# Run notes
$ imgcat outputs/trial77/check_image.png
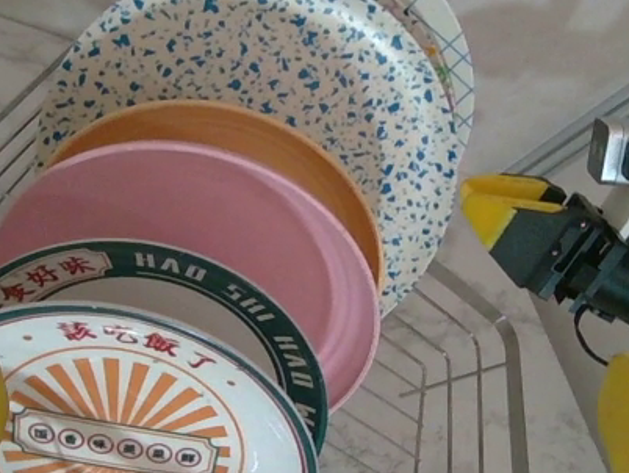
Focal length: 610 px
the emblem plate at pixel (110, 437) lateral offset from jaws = 8.3 cm to the left
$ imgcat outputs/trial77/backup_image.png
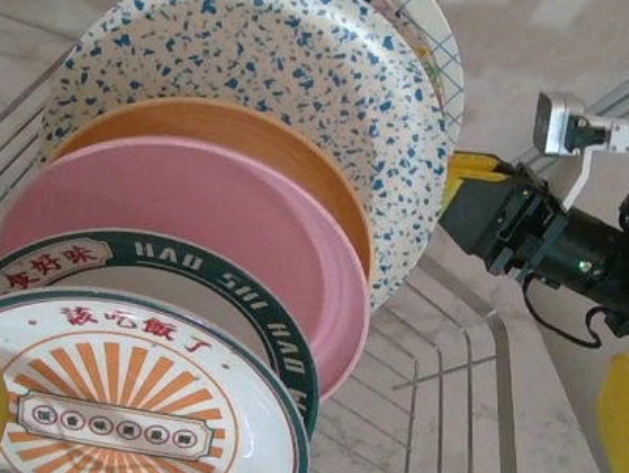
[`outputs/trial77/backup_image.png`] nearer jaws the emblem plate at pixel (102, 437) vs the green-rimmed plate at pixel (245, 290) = the green-rimmed plate
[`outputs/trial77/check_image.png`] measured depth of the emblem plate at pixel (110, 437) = 26.4 cm
